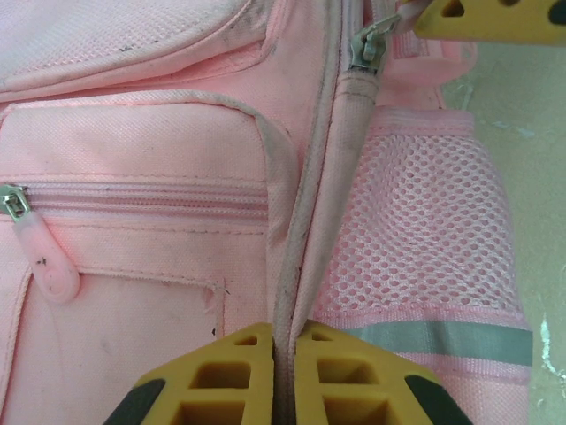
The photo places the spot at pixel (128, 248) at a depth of 104mm.
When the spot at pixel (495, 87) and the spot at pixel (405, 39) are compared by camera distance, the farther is the spot at pixel (495, 87).
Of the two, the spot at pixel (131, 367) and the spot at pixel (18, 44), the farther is the spot at pixel (18, 44).
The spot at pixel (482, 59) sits 191mm from the camera.
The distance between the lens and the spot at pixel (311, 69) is 111mm.
